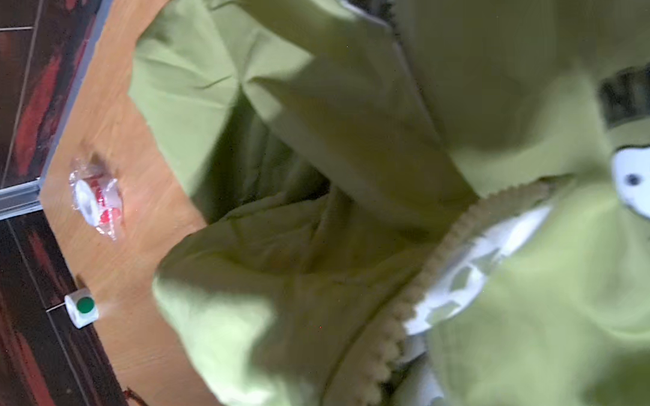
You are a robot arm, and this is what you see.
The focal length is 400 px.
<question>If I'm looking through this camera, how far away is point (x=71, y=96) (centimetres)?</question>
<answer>52.8 cm</answer>
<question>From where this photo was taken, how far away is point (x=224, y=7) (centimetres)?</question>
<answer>19.8 cm</answer>
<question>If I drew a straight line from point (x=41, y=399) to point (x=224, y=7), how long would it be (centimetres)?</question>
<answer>77.3 cm</answer>
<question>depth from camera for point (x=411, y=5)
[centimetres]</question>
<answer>15.0 cm</answer>
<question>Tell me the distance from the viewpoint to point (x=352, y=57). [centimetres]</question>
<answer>17.1 cm</answer>
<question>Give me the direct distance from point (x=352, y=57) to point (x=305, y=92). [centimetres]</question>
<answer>2.8 cm</answer>
